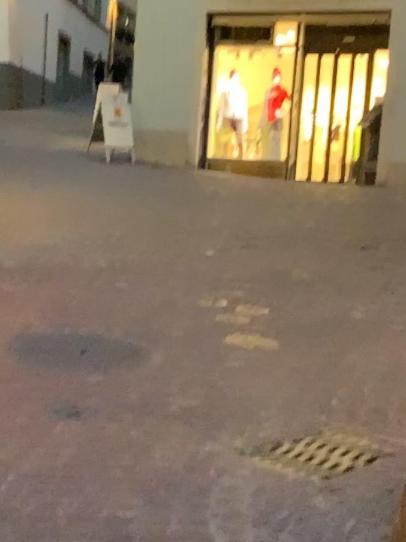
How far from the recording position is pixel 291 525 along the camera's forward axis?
280 cm

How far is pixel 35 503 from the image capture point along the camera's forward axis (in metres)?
2.77

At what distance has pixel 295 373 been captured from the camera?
4.48 m

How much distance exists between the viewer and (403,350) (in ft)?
16.3

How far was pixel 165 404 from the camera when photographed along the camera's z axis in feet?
12.8
